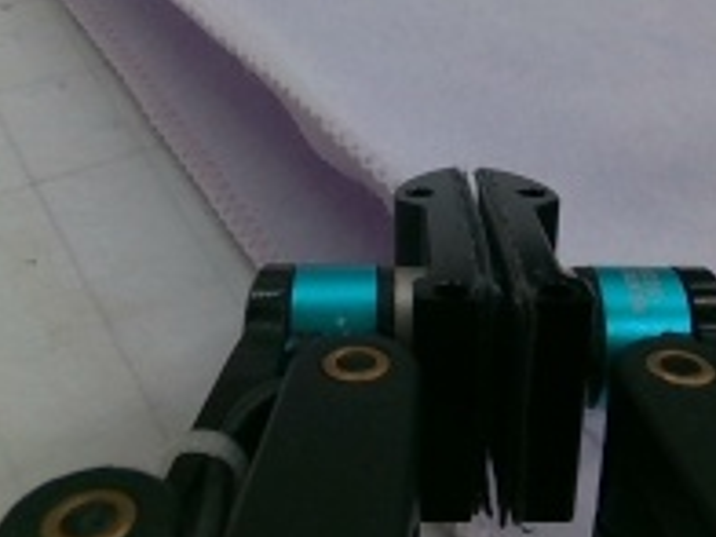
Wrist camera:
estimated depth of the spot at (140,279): 5in
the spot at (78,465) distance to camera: 5in
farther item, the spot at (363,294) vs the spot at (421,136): the spot at (421,136)
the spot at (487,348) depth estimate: 3in
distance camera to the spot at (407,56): 7in
